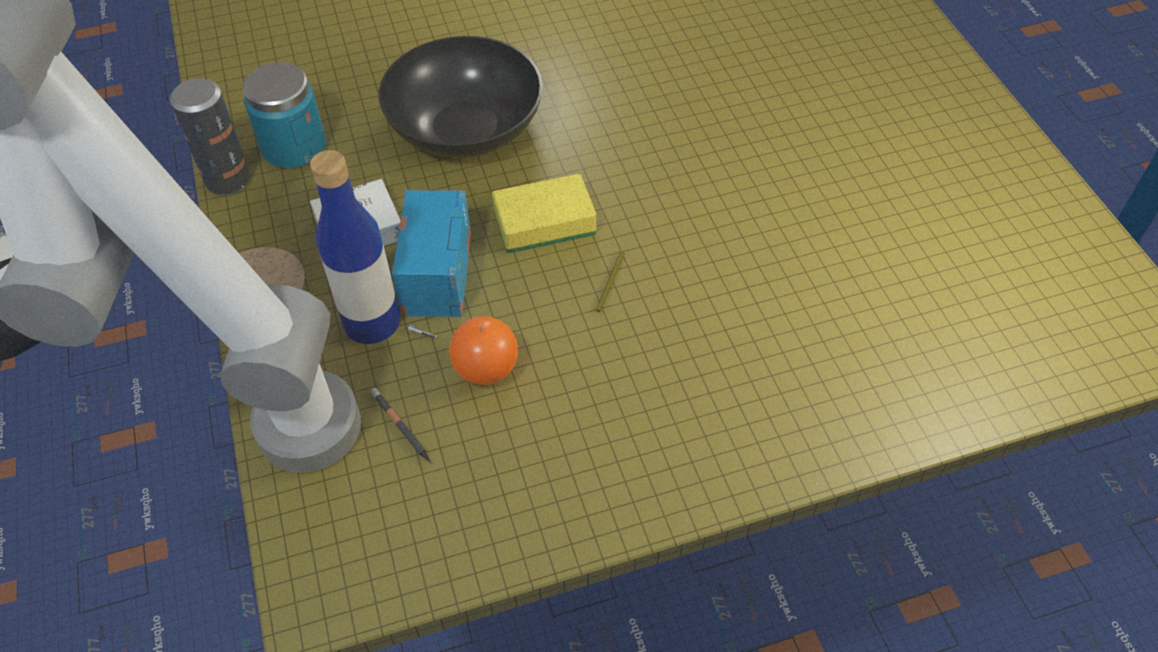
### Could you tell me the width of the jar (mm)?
It's about 74 mm across.

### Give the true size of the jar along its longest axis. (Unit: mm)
119 mm end to end.

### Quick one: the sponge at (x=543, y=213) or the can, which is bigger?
The can wins.

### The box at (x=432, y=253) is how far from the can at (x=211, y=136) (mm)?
Looks like 291 mm.

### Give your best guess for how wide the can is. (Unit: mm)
My estimate is 51 mm.

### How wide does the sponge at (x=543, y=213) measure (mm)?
Maybe 72 mm.

